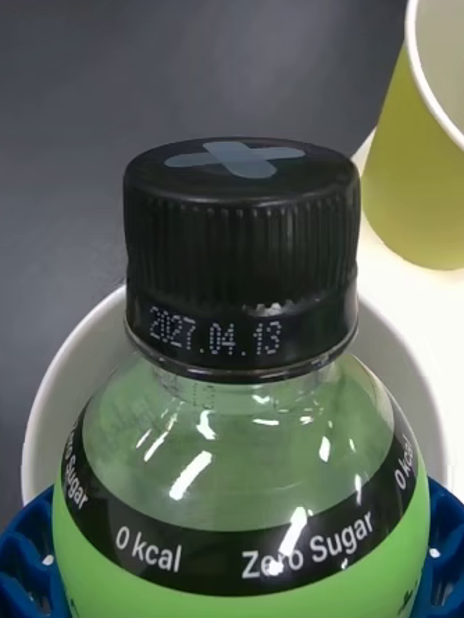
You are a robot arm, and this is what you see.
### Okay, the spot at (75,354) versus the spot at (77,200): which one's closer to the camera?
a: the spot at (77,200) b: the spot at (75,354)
b

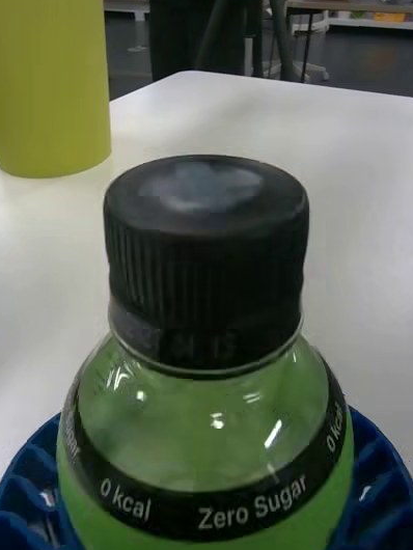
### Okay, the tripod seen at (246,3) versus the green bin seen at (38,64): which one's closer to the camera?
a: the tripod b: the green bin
b

